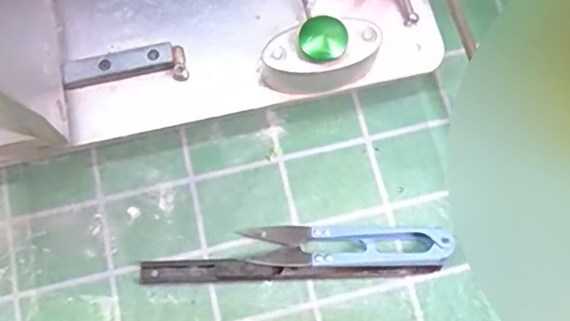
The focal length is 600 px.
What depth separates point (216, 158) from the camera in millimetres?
321

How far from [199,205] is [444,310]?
0.133 meters

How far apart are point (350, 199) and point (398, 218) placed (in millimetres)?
26

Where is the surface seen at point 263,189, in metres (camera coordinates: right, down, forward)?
(-0.011, 0.015, 0.315)

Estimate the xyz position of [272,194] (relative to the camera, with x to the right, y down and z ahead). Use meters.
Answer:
(-0.006, 0.018, 0.314)

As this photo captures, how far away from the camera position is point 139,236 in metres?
0.307

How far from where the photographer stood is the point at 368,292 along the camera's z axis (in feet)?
0.979

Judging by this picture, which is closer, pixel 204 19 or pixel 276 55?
pixel 276 55

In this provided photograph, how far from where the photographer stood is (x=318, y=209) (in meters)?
0.312

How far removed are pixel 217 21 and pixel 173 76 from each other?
3.9 cm

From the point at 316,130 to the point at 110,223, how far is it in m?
0.118

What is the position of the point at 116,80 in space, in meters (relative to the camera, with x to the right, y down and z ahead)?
(-0.086, -0.041, 0.308)

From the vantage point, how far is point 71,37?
0.315m

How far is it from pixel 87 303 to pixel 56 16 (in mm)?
148

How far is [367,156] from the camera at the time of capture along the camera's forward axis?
0.320 metres

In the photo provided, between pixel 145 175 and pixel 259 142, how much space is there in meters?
0.062

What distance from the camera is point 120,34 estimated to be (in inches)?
12.62

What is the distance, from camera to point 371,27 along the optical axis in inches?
11.58

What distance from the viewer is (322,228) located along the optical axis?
30.6cm
